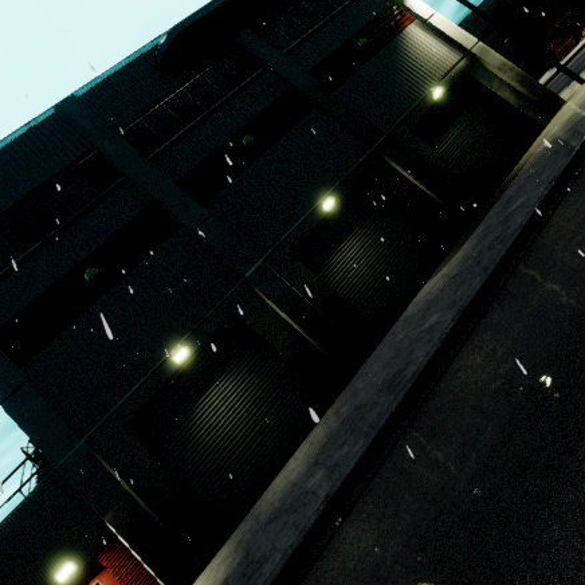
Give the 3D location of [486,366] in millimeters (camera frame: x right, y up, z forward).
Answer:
(3262, -1239, 7877)

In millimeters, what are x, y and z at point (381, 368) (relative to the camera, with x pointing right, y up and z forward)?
(2402, -2059, 12457)

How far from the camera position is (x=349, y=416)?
37.8ft

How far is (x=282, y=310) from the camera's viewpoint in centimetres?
1482

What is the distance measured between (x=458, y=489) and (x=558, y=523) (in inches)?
67.0

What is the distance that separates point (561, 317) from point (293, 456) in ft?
28.8

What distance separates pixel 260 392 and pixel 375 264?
255 inches

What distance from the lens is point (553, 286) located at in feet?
26.5

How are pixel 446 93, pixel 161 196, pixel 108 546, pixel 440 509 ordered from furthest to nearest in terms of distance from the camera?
pixel 446 93 → pixel 161 196 → pixel 108 546 → pixel 440 509

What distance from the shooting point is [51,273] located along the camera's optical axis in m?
13.6

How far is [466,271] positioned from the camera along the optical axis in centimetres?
1268

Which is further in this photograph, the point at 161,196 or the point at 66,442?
the point at 161,196

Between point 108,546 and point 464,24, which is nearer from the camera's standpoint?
point 108,546

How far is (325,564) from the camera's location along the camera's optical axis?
24.1 feet

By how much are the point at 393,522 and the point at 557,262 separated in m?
5.66

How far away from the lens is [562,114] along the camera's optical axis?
18.9 m

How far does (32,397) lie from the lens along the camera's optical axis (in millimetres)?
12292

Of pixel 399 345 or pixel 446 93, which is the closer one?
pixel 399 345

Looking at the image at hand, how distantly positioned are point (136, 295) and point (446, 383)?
32.5ft

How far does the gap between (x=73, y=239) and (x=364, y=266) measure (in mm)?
10634

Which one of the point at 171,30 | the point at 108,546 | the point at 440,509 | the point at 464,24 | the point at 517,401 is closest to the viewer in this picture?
the point at 440,509

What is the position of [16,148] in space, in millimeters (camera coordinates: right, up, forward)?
(-10282, 5379, 14632)

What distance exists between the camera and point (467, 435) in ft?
22.1
